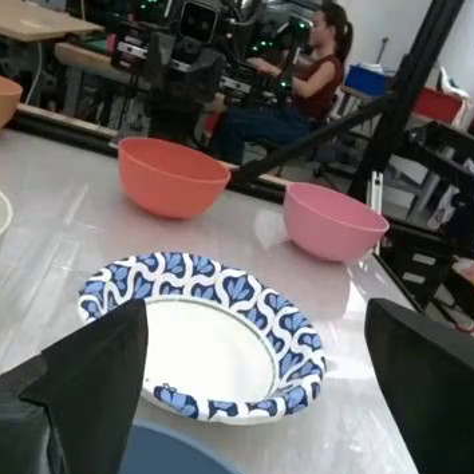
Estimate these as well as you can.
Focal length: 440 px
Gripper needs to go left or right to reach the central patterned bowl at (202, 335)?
left
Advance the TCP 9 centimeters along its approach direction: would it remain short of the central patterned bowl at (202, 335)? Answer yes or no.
yes
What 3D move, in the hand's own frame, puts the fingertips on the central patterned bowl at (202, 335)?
left: 2.2 centimeters, then down: 13.0 centimeters, then forward: 20.4 centimeters
